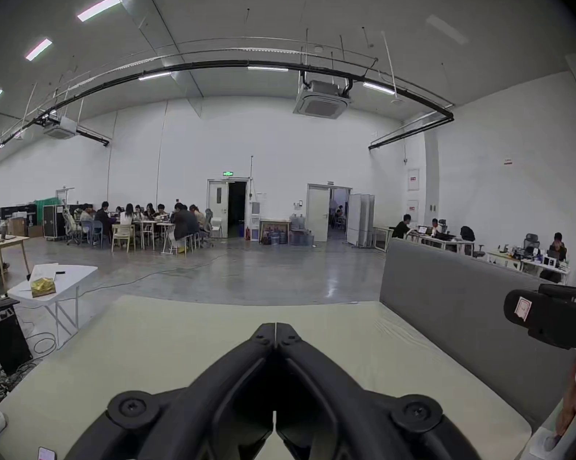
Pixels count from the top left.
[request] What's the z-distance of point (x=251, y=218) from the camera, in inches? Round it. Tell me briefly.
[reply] The camera is separated from point (x=251, y=218) by 278 inches.
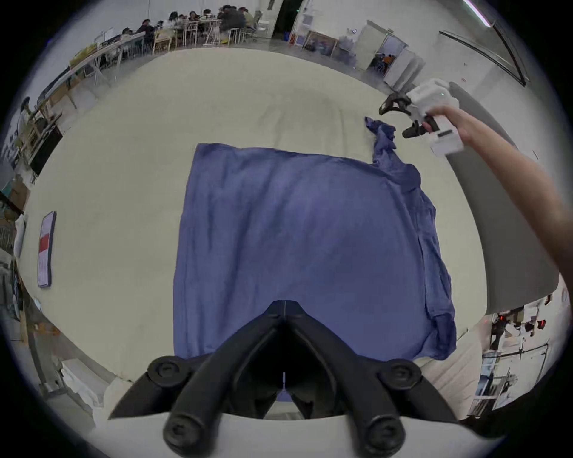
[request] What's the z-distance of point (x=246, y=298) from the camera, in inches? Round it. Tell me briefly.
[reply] The camera is separated from point (x=246, y=298) by 8 inches.
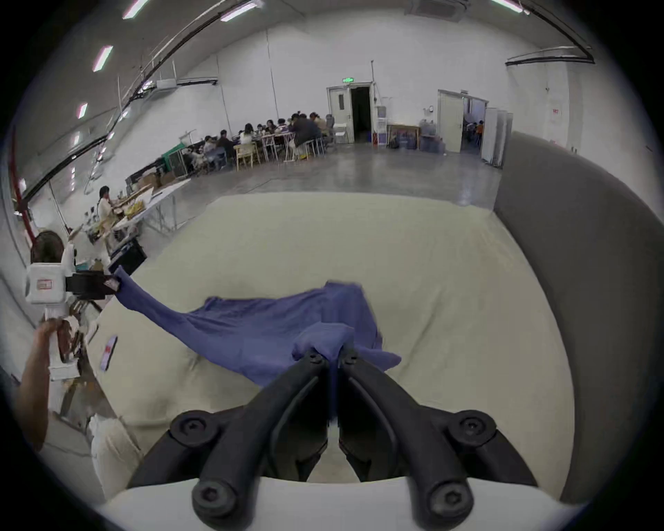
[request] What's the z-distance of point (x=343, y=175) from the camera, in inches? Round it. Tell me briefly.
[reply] The camera is separated from point (x=343, y=175) by 121 inches.
